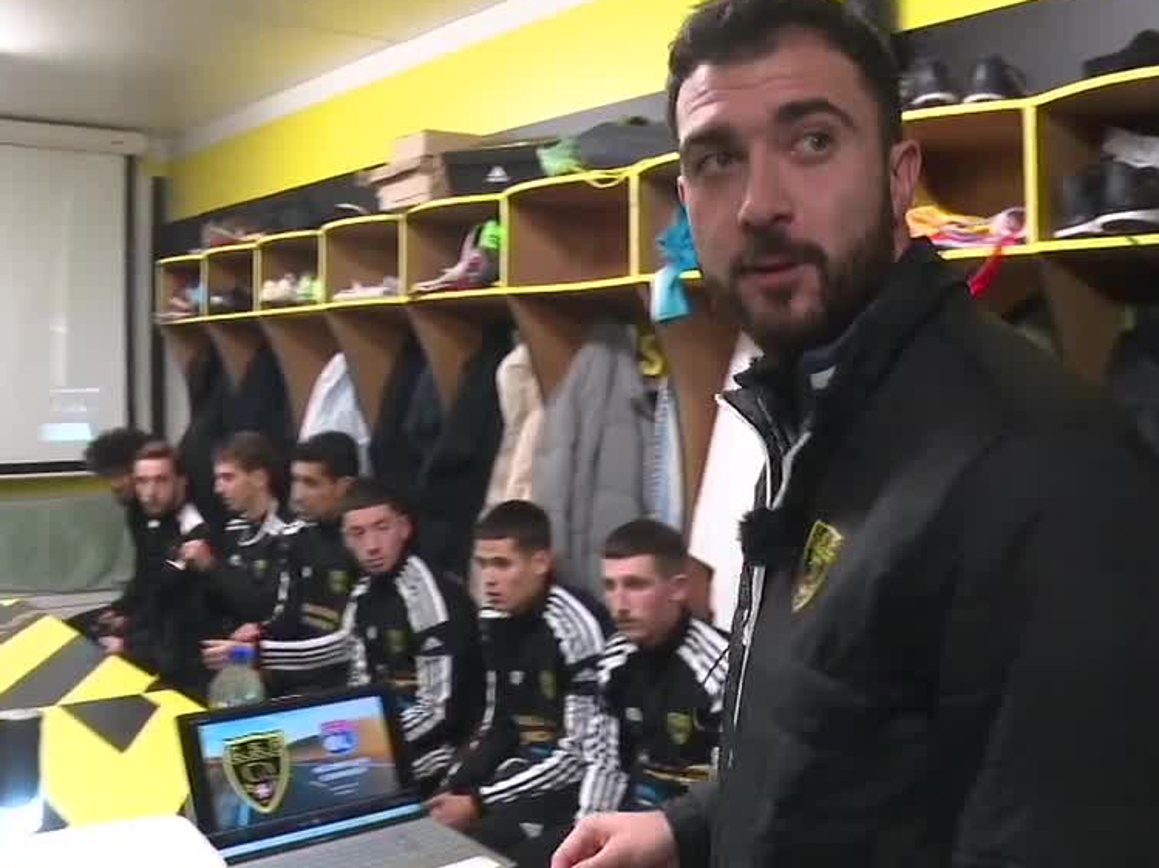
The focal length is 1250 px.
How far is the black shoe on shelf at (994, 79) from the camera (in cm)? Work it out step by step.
Edges: (965, 92), (1025, 92)
Physical size ≈ 10.6 cm
Apparent size = 1025 - 965 = 60 px
Distance from the camera = focal length × physical size / apparent size = 1250 × 10.6 / 60 = 220.8 cm
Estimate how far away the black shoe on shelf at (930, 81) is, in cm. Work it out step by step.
Edges: (901, 85), (955, 85)
Physical size ≈ 9.8 cm
Apparent size = 955 - 901 = 54 px
Distance from the camera = focal length × physical size / apparent size = 1250 × 9.8 / 54 = 226.9 cm
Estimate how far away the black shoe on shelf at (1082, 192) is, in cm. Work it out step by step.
Edges: (1085, 163), (1085, 225)
Physical size ≈ 10.1 cm
Apparent size = 225 - 163 = 62 px
Distance from the camera = focal length × physical size / apparent size = 1250 × 10.1 / 62 = 203.6 cm
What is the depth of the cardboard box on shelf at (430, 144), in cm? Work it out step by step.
Edges: (388, 157), (485, 137)
Physical size ≈ 28.0 cm
Apparent size = √((485 - 388)² + (157 - 137)²) = 99 px
Distance from the camera = focal length × physical size / apparent size = 1250 × 28.0 / 99 = 353.5 cm
